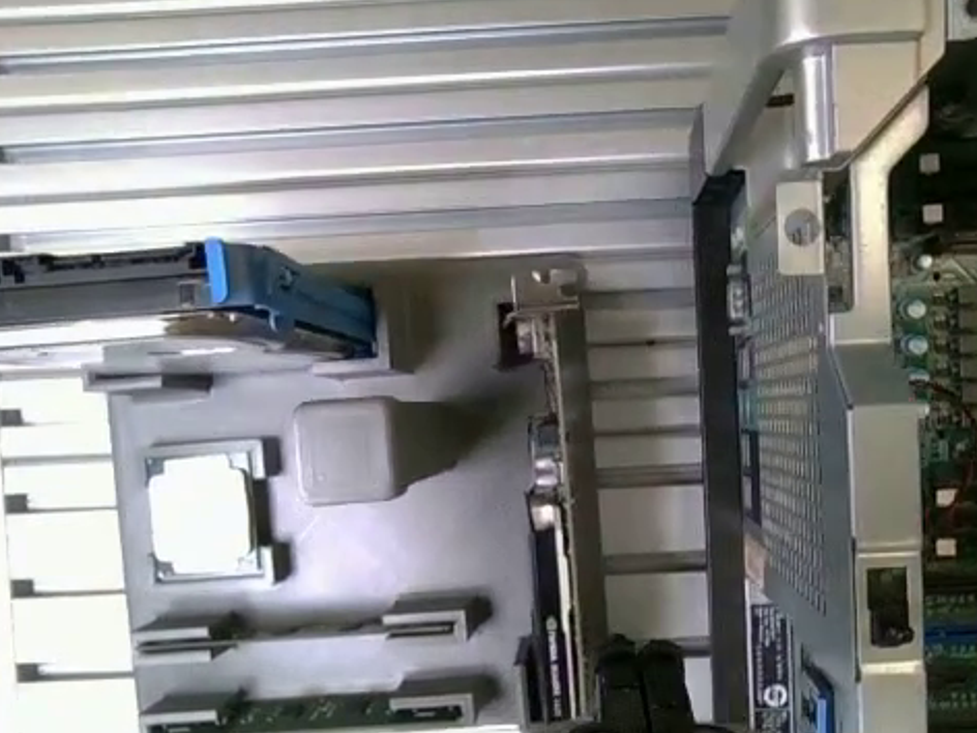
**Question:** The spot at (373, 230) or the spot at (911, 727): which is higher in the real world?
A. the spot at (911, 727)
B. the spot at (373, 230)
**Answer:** A

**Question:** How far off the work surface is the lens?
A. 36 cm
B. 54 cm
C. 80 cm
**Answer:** A

